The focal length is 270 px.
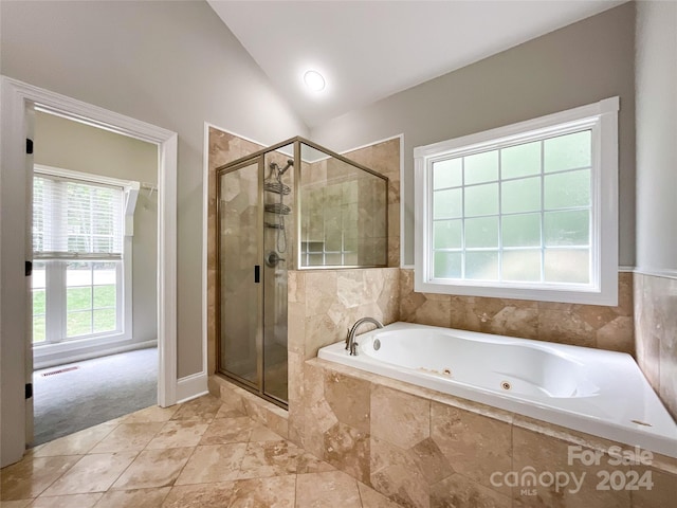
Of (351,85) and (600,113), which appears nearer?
(600,113)

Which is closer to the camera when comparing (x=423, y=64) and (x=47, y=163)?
(x=423, y=64)

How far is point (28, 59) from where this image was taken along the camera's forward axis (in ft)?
4.81

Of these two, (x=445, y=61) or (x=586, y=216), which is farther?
(x=445, y=61)

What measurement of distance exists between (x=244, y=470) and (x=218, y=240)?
1663mm

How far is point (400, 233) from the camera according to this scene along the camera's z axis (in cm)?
248

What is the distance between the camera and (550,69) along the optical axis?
181cm

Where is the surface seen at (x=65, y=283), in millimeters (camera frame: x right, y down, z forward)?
(-3008, 320, 2941)

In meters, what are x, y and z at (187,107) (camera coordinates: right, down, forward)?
(-1.20, -1.17, 2.13)

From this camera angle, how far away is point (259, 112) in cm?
262

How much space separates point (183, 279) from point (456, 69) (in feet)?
9.13

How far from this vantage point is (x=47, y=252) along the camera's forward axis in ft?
9.25

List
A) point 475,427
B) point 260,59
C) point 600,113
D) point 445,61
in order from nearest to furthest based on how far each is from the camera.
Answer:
point 475,427, point 600,113, point 445,61, point 260,59

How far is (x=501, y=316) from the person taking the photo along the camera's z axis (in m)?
1.97

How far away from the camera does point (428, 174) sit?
2.39 metres

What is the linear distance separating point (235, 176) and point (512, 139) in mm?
2193

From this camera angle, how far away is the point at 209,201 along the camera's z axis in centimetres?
229

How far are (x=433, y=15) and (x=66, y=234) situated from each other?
4088mm

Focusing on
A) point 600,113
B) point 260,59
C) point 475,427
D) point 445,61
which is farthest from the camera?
point 260,59

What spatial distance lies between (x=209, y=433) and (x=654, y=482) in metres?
2.01

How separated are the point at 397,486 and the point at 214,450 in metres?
1.05

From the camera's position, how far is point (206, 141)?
2.25 m

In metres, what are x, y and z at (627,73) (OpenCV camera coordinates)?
(1.71, -1.06, 1.58)
